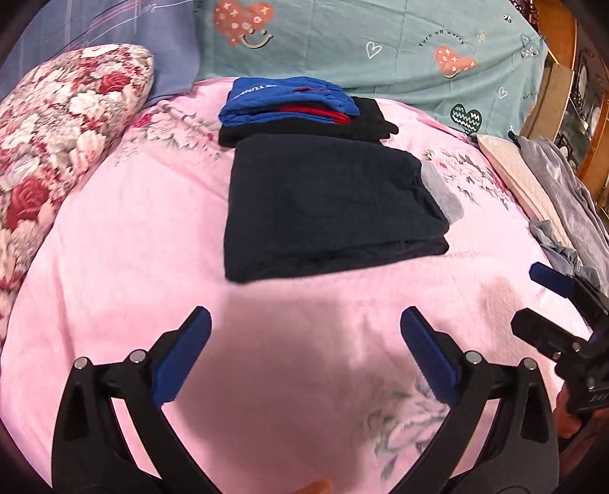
Prompt: Is it the spot at pixel [238, 177] or the spot at pixel [476, 205] that's closer to the camera?
Response: spot at pixel [238, 177]

Prompt: Is it the spot at pixel [455, 87] or the spot at pixel [353, 230] that's closer to the camera?
Response: spot at pixel [353, 230]

Prompt: Is it the spot at pixel [223, 75] or the spot at pixel [246, 79] that's closer to the camera?
Response: spot at pixel [246, 79]

Prompt: The spot at pixel [435, 159] — depth? Use cm. Leave out the unit.
Response: 40.8

Prompt: Can you measure the spot at pixel [455, 87] to the spot at pixel [353, 230]? Use cm. Leave out the unit.
Response: 69.2

